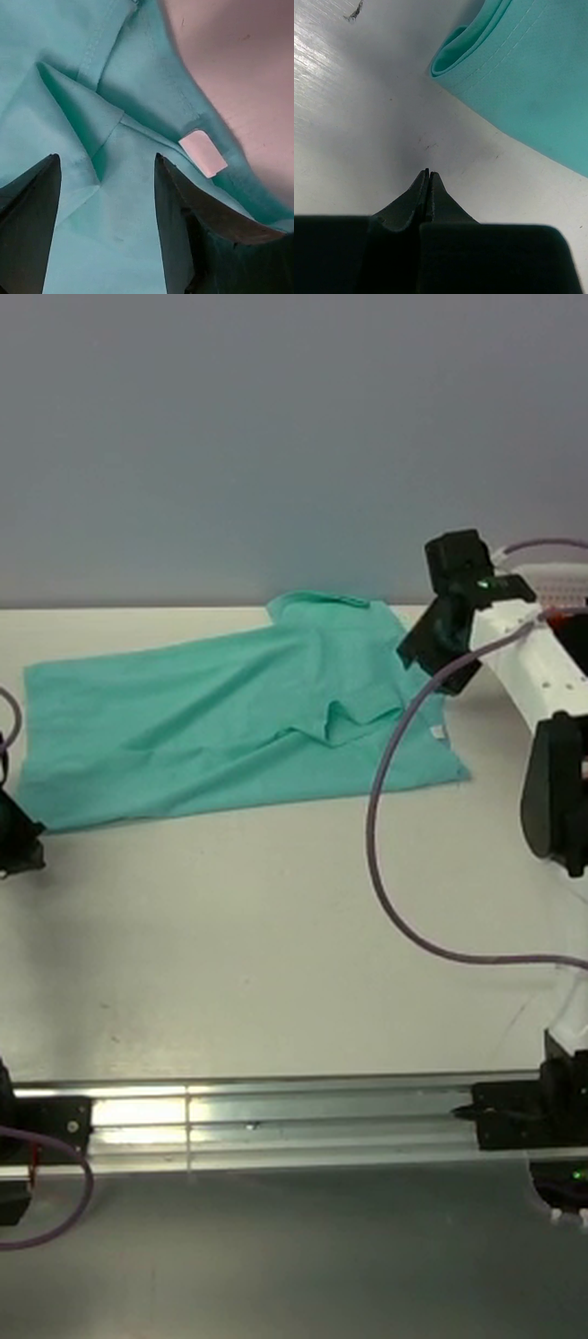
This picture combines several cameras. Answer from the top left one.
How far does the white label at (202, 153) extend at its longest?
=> 0.026m
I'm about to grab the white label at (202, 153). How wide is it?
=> 0.014m
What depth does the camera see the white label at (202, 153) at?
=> 0.192m
